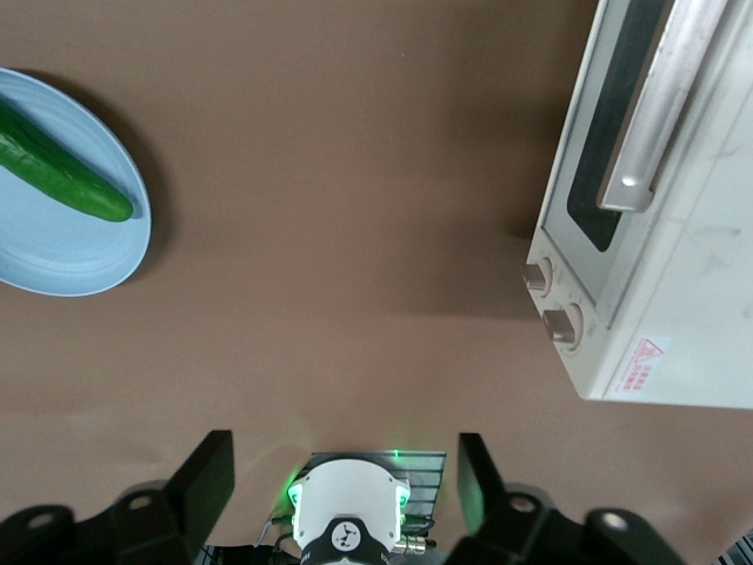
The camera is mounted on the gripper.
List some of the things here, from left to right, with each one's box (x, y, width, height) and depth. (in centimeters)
1. light blue plate: [0, 68, 151, 229]; 47.5 cm
2. green cucumber: [0, 100, 133, 122]; 39.0 cm
3. white toaster oven: [524, 0, 229, 408]; 27.4 cm

